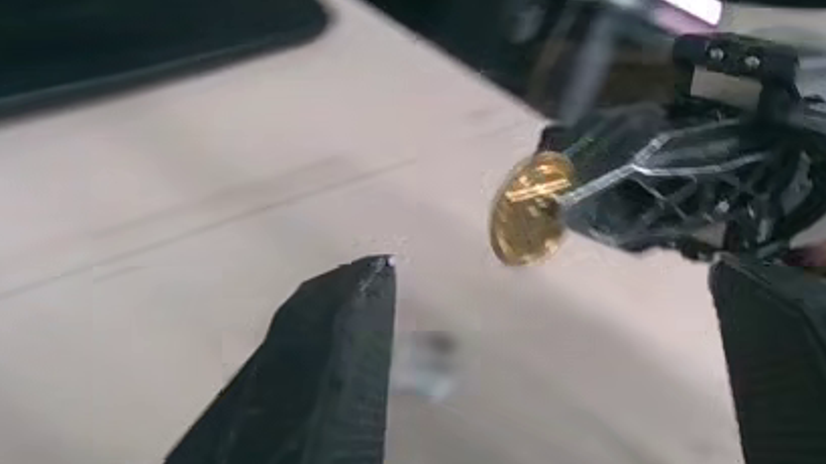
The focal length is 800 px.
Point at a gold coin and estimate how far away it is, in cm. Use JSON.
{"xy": [528, 228], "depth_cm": 14.8}
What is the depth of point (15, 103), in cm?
43.0
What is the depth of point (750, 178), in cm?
19.2
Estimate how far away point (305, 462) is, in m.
0.06
